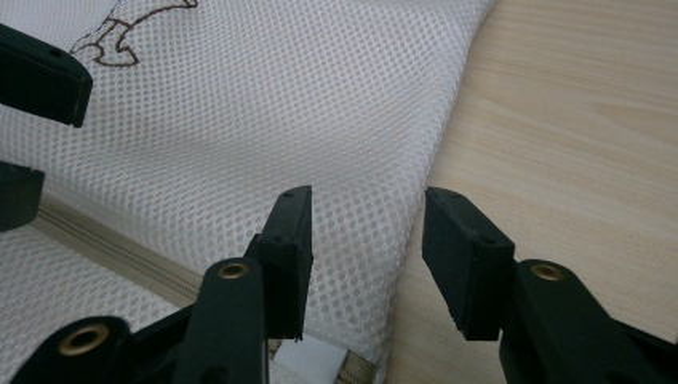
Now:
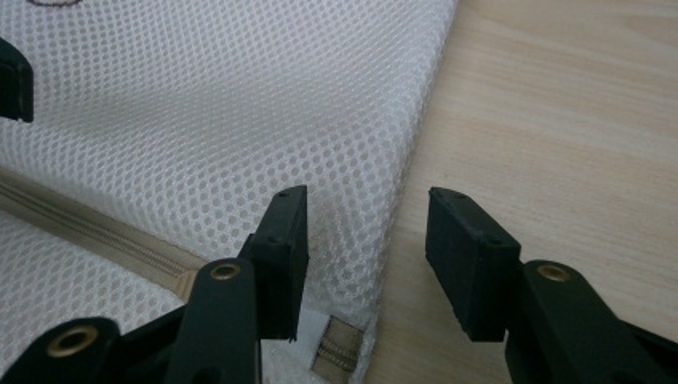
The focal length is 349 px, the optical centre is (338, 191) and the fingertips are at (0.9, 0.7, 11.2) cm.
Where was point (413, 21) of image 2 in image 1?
[422, 98]
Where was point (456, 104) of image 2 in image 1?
[456, 169]
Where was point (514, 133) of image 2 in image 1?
[506, 197]
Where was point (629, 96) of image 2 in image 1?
[602, 171]
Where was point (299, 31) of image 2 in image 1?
[324, 98]
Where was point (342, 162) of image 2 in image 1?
[360, 215]
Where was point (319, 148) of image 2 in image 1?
[340, 200]
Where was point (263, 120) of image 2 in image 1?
[291, 174]
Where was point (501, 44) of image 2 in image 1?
[496, 119]
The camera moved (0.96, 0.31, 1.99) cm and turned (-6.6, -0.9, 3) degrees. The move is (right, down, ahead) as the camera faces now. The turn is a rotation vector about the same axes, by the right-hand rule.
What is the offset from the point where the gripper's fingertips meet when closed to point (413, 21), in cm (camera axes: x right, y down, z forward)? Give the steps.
Match in image 1: (422, 98)
Lens distortion: small
Corrected for the turn = (422, 98) rotated by (6.6, 0.9, -3) degrees = (425, 48)
Shift in y = 48 − 21 = 27 px
Pixels from centre = 48 − 191 = -143 px
Depth = (focal length × move down − pixels from centre × move ahead) ÷ shift = (349 × 0.31 − (-143) × 1.99) ÷ 27 = (108.19 − (-284.57)) ÷ 27 = 392.76 ÷ 27 = 14.5 cm
Right of the camera = (x − centre x) × depth ÷ focal length = (413 − 338) × 14.5 ÷ 349 = 3.1 cm
Down from the camera = (y − centre y) × depth ÷ focal length = (21 − 191) × 14.5 ÷ 349 = -7.1 cm
From the fingertips = (right, down, depth) − fingertips = (3.1, -7.1, 14.5) − (0.9, 0.7, 11.2) = (2.2, -7.8, 3.3) cm
Between the fingers? no
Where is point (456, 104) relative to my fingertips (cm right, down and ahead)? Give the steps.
Match in image 1: (456, 169)
Lens distortion: small
Corrected for the turn = (456, 169) rotated by (6.6, 0.9, -3) degrees = (462, 121)
Shift in y = 121 − 104 = 17 px
Pixels from centre = 121 − 191 = -70 px
Depth = (focal length × move down − pixels from centre × move ahead) ÷ shift = (349 × 0.31 − (-70) × 1.99) ÷ 17 = (108.19 − (-139.3)) ÷ 17 = 247.49 ÷ 17 = 14.6 cm
Right of the camera = (x − centre x) × depth ÷ focal length = (456 − 338) × 14.6 ÷ 349 = 4.9 cm
Down from the camera = (y − centre y) × depth ÷ focal length = (104 − 191) × 14.6 ÷ 349 = -3.6 cm
From the fingertips = (right, down, depth) − fingertips = (4.9, -3.6, 14.6) − (0.9, 0.7, 11.2) = (4.0, -4.3, 3.4) cm
Between the fingers? no
